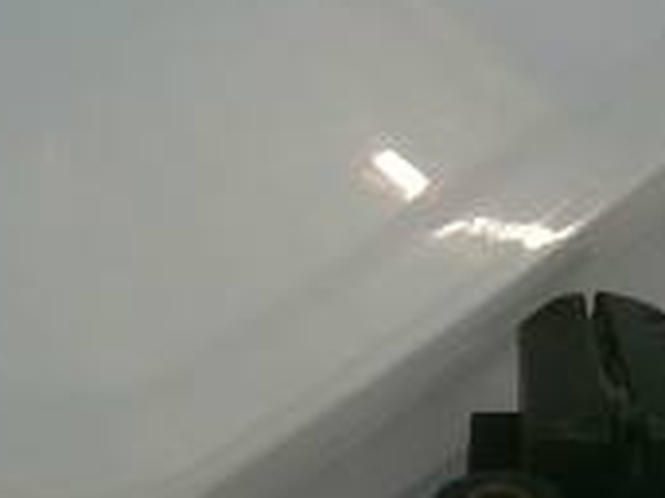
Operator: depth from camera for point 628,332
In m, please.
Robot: From where the picture was taken, point 628,332 is about 0.097 m away.
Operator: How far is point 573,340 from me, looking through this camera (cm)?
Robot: The camera sees point 573,340 at a depth of 9.9 cm.
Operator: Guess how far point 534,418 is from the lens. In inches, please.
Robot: The camera is separated from point 534,418 by 3.2 in.
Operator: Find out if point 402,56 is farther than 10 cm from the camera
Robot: Yes
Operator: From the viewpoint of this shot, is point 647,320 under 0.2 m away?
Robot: Yes
